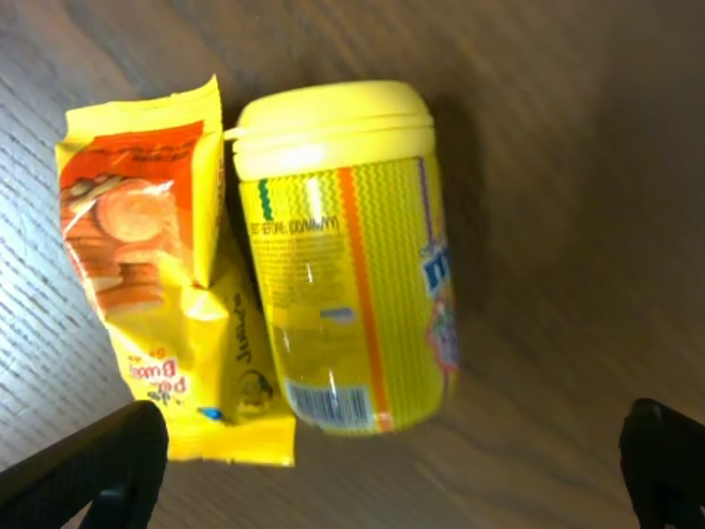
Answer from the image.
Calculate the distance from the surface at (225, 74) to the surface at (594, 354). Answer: Just about 185 mm.
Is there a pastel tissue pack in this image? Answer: no
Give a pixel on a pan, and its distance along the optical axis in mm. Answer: There isn't a pan in this view.
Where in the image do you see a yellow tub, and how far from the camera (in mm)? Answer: (347, 252), 121 mm
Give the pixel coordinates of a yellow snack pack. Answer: (154, 252)
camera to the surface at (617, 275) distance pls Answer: The camera is 195 mm from the surface at (617, 275).
